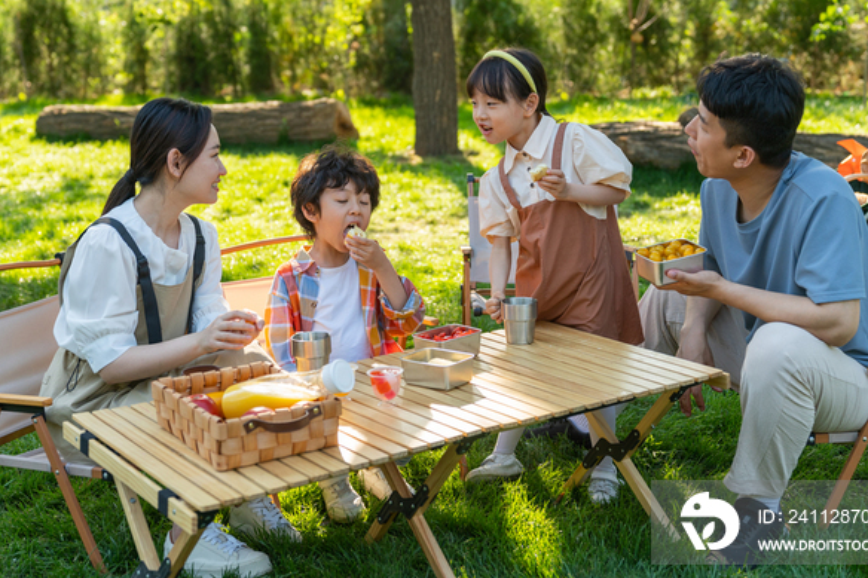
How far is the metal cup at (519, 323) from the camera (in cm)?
297.5
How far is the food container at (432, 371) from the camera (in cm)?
256.8
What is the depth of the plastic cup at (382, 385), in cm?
244.3
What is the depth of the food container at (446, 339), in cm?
278.3
